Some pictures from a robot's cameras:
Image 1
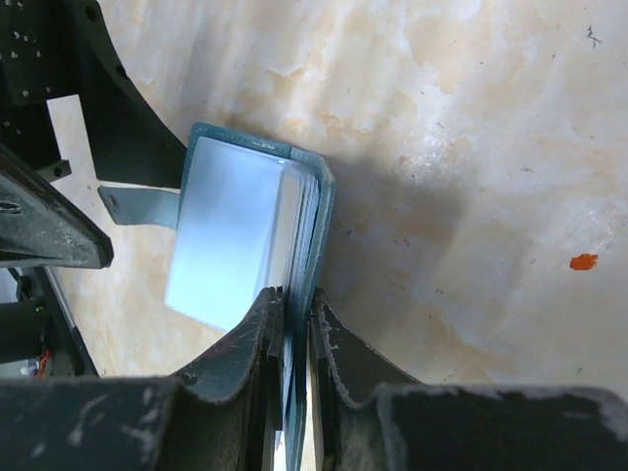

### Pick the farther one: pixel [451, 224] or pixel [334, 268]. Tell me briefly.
Looks like pixel [334, 268].

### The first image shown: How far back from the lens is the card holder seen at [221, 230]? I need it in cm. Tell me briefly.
It's roughly 21.5 centimetres from the lens.

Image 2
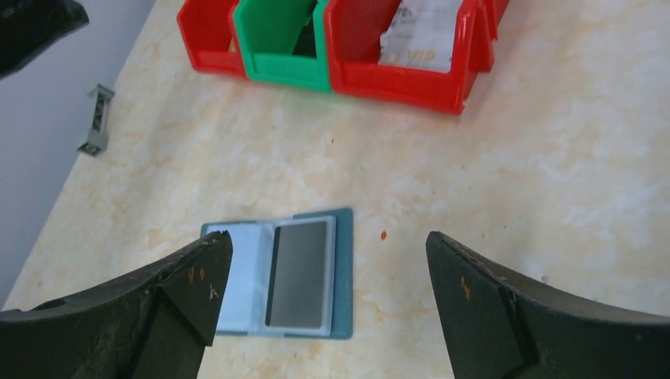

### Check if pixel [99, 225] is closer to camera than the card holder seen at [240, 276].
No.

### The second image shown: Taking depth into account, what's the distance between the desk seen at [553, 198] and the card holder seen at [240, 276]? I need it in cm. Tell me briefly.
Straight line: 25.3 centimetres.

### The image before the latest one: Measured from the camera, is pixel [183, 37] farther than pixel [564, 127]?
Yes.

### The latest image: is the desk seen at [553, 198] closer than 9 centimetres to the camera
No.

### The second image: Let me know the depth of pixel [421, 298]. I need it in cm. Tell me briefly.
Estimated at 23.9 centimetres.

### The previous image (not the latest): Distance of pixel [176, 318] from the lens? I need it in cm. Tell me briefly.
Roughly 28.5 centimetres.

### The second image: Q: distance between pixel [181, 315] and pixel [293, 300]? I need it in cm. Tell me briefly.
About 18.5 centimetres.

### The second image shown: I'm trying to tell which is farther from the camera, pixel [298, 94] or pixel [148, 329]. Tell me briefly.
Looks like pixel [298, 94].

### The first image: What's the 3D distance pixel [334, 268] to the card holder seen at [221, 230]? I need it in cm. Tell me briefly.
That's roughly 6.4 centimetres.

